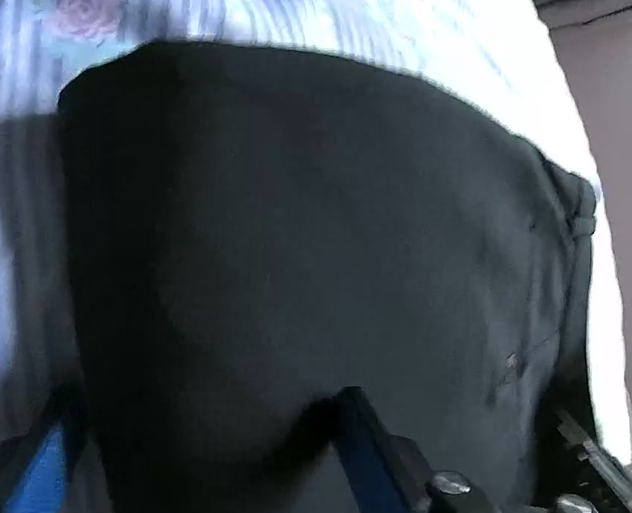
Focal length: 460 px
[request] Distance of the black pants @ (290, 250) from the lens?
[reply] 12.2 centimeters.
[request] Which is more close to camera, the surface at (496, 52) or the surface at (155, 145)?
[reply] The surface at (155, 145).
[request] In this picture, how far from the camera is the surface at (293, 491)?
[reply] 10.8 centimeters.
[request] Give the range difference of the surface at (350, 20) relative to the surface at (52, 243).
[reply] 8.0 centimeters.
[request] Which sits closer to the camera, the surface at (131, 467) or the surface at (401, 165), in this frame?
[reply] The surface at (131, 467).
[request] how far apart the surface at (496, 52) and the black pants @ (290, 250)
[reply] 30.8 centimeters.
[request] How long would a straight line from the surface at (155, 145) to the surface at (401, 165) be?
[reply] 8.9 centimeters.
